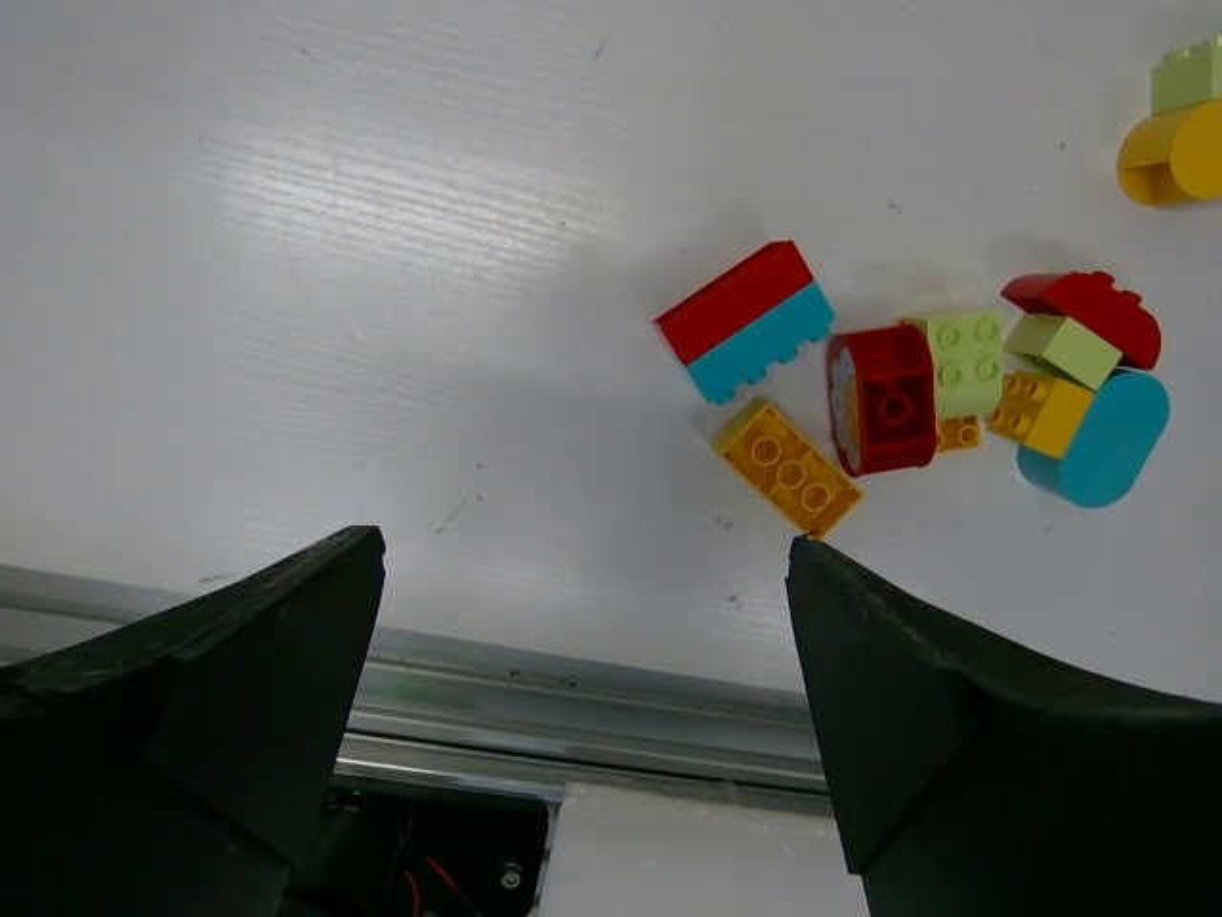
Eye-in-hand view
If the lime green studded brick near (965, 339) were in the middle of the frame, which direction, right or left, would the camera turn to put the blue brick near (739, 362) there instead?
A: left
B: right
A

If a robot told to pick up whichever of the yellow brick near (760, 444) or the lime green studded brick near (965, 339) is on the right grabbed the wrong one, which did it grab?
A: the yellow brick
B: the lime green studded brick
A

